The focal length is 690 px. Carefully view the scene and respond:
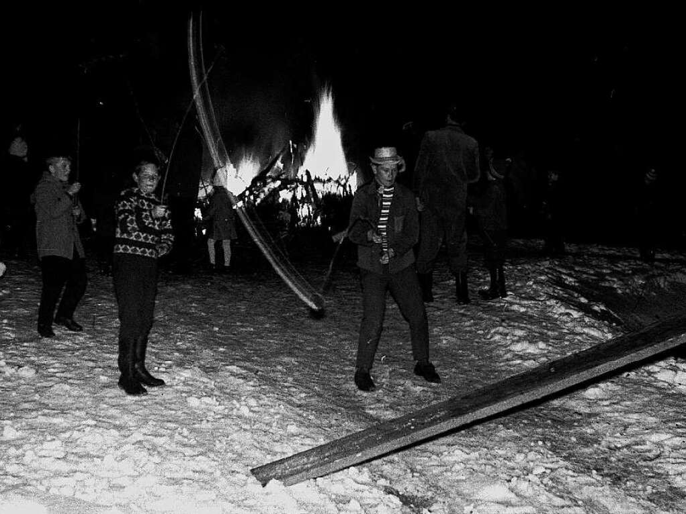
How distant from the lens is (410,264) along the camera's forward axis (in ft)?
20.7

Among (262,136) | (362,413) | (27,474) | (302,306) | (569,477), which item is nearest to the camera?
(27,474)

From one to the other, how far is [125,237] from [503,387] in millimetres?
3170

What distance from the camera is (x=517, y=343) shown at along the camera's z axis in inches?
317

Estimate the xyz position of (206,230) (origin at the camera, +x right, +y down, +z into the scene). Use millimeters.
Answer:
(-2834, -551, 14236)

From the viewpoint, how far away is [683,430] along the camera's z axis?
569 centimetres

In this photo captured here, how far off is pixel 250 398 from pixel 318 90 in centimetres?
2400

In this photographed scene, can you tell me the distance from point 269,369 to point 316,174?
17534mm

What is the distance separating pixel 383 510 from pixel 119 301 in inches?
106

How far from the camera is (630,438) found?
5616mm

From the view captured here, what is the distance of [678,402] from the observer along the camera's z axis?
6319 millimetres

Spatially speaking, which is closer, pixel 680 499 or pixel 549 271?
pixel 680 499

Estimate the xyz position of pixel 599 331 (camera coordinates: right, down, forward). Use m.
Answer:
(3.20, 0.94, 8.55)

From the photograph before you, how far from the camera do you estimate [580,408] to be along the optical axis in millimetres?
6268

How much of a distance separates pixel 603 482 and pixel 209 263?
32.4 ft

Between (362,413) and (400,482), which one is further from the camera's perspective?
(362,413)

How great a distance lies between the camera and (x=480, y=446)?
5.39 metres

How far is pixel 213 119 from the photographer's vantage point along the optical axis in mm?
26440

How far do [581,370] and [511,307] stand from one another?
4916mm

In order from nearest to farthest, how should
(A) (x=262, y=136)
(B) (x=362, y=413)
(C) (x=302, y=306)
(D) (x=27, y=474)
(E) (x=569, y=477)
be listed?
(D) (x=27, y=474) → (E) (x=569, y=477) → (B) (x=362, y=413) → (C) (x=302, y=306) → (A) (x=262, y=136)

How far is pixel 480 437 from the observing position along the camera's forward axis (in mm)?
5570

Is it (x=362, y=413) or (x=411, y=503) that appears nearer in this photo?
(x=411, y=503)

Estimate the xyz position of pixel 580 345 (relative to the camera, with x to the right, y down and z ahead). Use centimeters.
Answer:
(278, 104, 799)
